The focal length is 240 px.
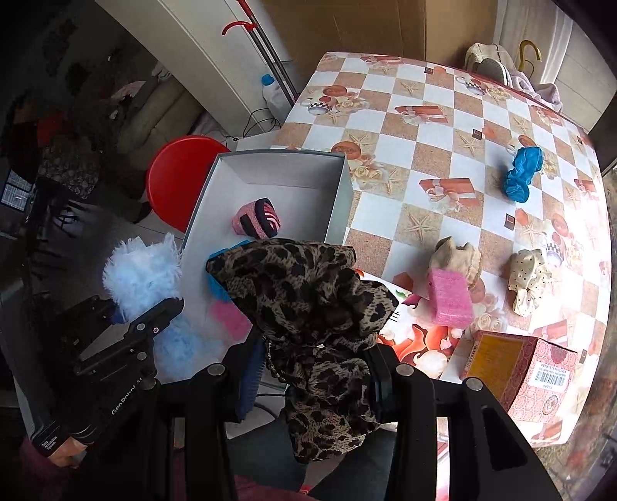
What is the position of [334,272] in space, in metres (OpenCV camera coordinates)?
(0.009, 0.004, 0.093)

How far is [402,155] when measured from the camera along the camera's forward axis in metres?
0.348

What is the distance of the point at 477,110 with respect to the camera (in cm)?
31.8

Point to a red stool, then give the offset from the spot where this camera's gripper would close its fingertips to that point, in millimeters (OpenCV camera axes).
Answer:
(181, 174), offset (-415, -322, 510)

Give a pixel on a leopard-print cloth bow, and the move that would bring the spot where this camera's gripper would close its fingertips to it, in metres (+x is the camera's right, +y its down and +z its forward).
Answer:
(304,293), offset (-0.003, -0.025, -0.042)

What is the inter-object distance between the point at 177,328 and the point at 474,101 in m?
0.619

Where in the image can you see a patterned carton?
[528,366]

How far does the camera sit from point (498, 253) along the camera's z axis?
0.912 feet

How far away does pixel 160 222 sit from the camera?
49.32 inches

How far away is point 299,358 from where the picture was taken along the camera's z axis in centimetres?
8.8

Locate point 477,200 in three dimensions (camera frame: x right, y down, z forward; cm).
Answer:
(26.5, -10.0, 30.0)

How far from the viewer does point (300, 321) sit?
0.087 m

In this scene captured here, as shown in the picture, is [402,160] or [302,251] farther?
[402,160]

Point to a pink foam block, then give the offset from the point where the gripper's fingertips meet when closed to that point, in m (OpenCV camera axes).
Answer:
(450, 301), offset (0.146, 0.003, 0.088)

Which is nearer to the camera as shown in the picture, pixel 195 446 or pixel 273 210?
pixel 195 446

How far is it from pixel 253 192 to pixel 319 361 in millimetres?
375

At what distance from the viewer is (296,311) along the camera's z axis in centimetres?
8.6

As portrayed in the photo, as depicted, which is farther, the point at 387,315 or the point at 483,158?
the point at 483,158

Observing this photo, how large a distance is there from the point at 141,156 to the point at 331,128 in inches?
51.30

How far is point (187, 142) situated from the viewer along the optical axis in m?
0.583

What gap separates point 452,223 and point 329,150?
0.240 m

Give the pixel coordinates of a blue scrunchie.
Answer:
(520,174)

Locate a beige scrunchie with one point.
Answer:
(458, 254)
